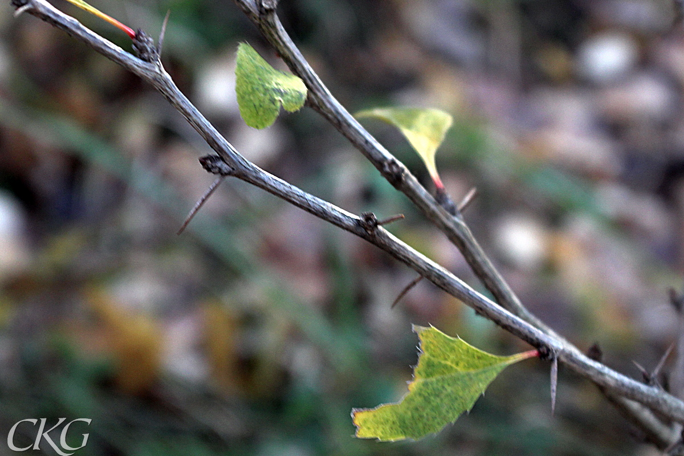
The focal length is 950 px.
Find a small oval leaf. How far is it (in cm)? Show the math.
Location: (435, 389)
Endpoints: (358, 437), (536, 350)
Apparent size = √((536 - 358)² + (437 - 350)²) = 198 px
Physical size ≈ 2.9 cm
Distance = focal length × physical size / apparent size = 950 × 2.9 / 198 = 13.9 cm
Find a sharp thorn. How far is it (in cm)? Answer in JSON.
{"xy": [554, 382], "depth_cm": 15.1}
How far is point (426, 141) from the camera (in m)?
0.174
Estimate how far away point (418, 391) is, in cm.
14.0
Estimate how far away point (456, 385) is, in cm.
14.2
